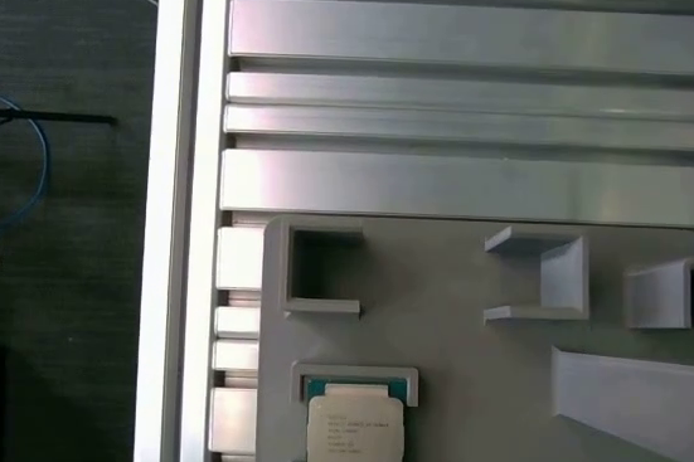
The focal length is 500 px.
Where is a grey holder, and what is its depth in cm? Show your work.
Position in the image: (664, 292)
Opposite edges: (688, 258), (688, 327)
Size in pixels = 327 - 258 = 69 px
Real size ~ 2.9 cm
Depth = focal length * real size / size in pixels = 500 * 2.9 / 69 = 21.0 cm
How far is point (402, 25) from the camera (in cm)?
25.3
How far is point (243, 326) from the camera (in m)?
0.247
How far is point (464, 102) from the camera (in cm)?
25.2
